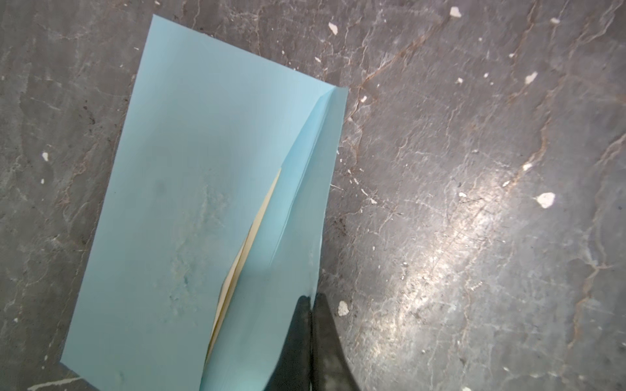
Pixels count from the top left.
Distance of pixel x=192, y=376 from camera < 20 cm? Return a boolean.
Answer:
true
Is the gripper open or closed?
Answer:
Closed
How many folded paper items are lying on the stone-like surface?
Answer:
Just one
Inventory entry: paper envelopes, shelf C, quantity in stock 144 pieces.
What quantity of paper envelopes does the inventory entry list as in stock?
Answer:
144 pieces
Depth estimate for pixel x=261, y=176, please. Tell me briefly.
Answer:
Estimated at 12.0 cm.
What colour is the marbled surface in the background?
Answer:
Dark grey
Depth estimate for pixel x=388, y=170, please. Answer in a sentence.
Answer:
It's about 11.6 cm away.
Please tell me the depth of the envelope at x=190, y=190 as seen from the camera. Answer in a sentence.
Answer:
The camera is 12.6 cm from the envelope at x=190, y=190.
